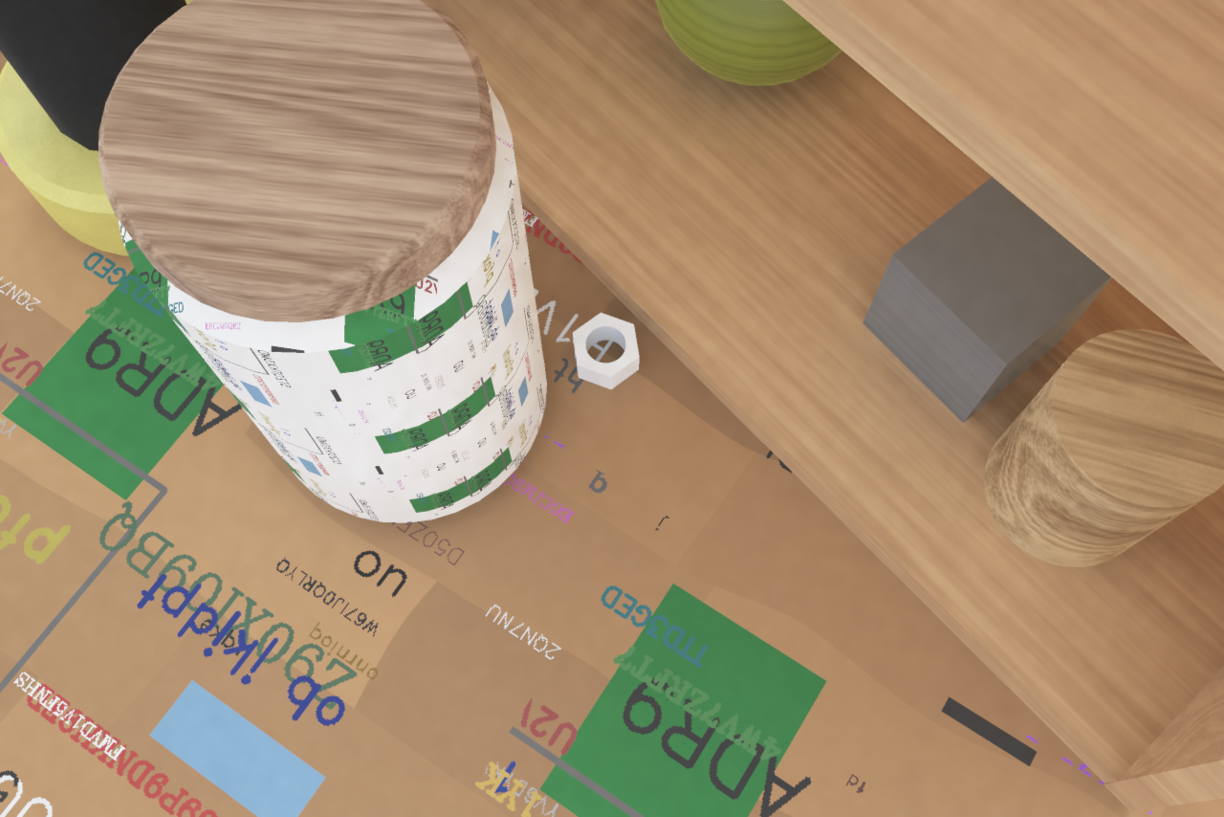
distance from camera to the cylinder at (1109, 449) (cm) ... 29.0
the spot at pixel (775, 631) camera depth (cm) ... 34.3
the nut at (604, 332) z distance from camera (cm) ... 37.2
